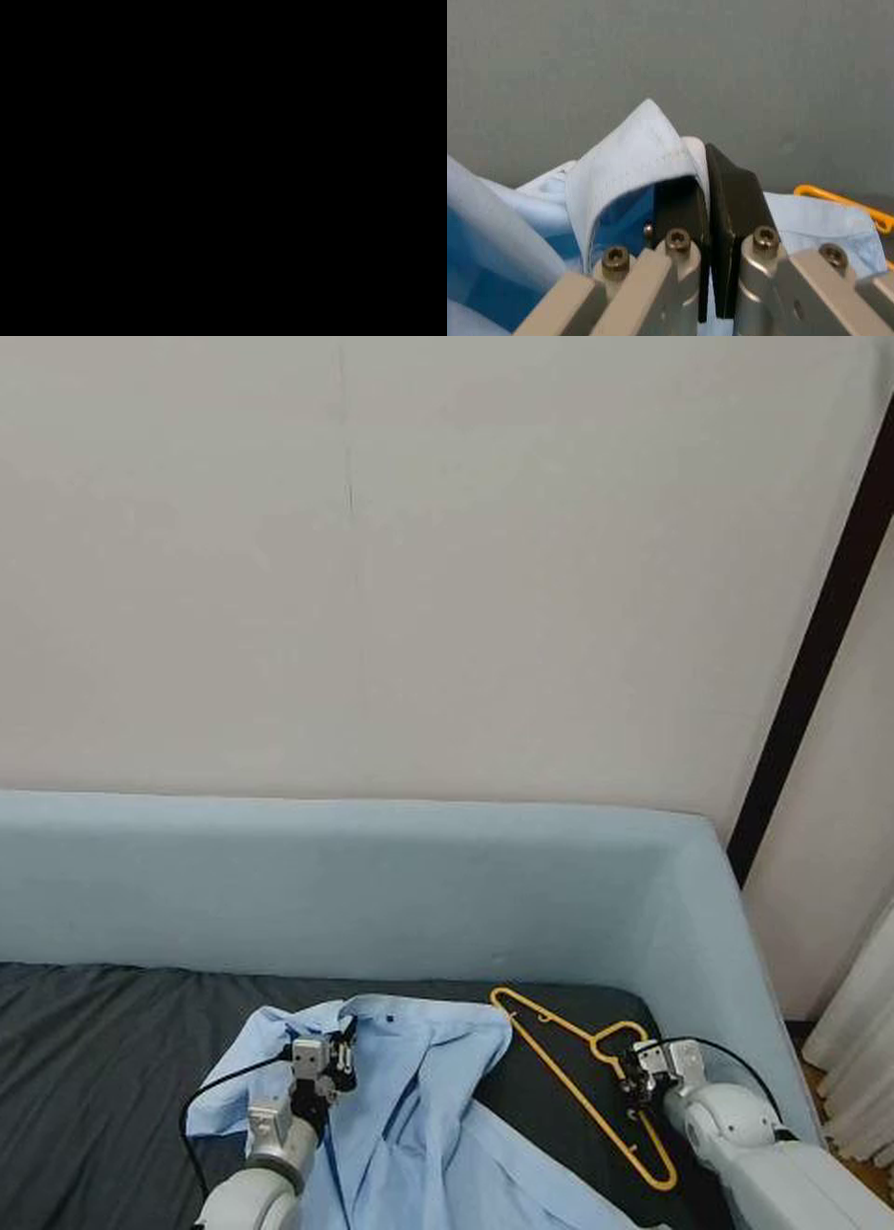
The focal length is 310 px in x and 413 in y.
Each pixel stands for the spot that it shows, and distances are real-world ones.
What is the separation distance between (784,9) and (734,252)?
0.38 m

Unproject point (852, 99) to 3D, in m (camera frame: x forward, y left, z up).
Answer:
(0.474, -0.280, 0.079)

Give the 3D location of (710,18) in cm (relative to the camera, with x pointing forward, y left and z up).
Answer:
(39.1, -5.1, 14.1)

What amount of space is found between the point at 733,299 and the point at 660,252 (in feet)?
0.10

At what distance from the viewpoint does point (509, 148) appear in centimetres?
41.2

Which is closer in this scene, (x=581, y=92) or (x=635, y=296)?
(x=635, y=296)

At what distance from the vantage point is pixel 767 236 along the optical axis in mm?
94

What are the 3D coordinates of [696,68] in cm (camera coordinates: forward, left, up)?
(41.3, -3.4, 9.9)

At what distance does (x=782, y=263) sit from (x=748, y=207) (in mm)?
25

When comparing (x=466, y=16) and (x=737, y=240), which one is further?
(x=466, y=16)

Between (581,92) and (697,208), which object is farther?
(581,92)

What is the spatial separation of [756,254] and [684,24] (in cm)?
33.6

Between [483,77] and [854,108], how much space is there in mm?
526

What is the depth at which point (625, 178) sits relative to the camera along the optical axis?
0.12 m

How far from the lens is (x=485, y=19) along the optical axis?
1.142ft

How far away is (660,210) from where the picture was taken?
106mm

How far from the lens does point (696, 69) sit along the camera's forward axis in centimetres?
41.4

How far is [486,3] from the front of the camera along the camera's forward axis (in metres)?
0.34

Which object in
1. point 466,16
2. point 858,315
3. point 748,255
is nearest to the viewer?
point 858,315

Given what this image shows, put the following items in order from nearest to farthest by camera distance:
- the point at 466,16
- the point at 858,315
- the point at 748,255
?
1. the point at 858,315
2. the point at 748,255
3. the point at 466,16

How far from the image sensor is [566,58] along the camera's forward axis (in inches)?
14.98

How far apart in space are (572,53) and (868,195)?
511 mm

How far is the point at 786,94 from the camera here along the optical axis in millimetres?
452
